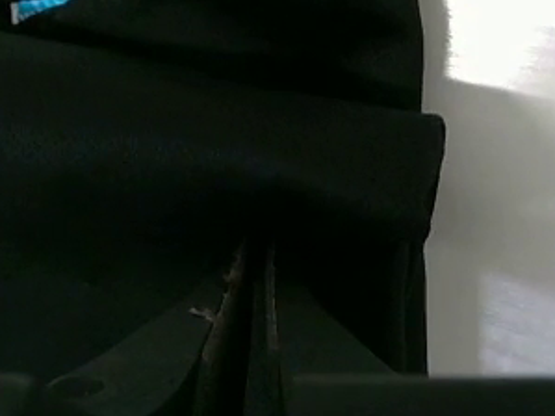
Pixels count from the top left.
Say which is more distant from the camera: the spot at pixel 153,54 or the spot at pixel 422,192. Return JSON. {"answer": "spot at pixel 153,54"}
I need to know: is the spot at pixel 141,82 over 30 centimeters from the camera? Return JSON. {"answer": false}
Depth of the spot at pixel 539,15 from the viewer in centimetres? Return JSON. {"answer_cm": 13.2}
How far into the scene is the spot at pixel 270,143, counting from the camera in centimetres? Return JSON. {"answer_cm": 13.8}
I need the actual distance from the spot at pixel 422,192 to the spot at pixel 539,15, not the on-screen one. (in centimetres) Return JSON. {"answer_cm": 3.9}
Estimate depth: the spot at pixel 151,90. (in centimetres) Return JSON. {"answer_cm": 14.8}
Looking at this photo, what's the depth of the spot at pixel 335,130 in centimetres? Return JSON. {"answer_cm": 13.9}
